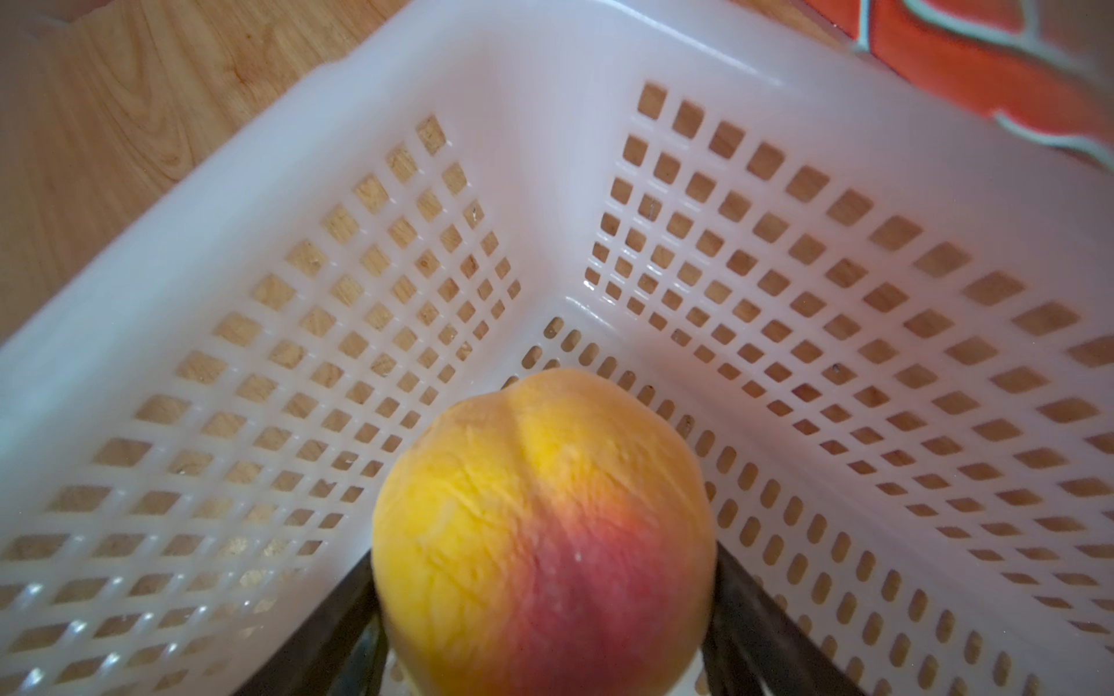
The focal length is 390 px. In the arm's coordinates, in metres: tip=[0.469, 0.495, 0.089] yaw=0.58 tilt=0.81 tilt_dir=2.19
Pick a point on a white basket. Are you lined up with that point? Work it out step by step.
White basket: pixel (644, 192)
Spot straight below the gripper: (547, 562)
Gap right in the picture ≈ 0.029 m
Gap up in the picture ≈ 0.095 m
Picture right, in the arm's axes = (cos(yaw), sin(yaw)) = (cos(0.58), sin(0.58)) = (0.836, 0.548)
Picture up, in the arm's axes = (-sin(yaw), cos(yaw)) = (-0.548, 0.836)
Move = gap right · picture right + gap up · picture up = 0.029 · (0.836, 0.548) + 0.095 · (-0.548, 0.836) = (-0.028, 0.095) m
New position = tip + move = (0.469, 0.495) + (-0.028, 0.095) = (0.441, 0.590) m
Distance to move = √((-0.028)² + 0.095²) = 0.099 m
Lined up (within 0.02 m)? 0.099 ≥ 0.02, so no
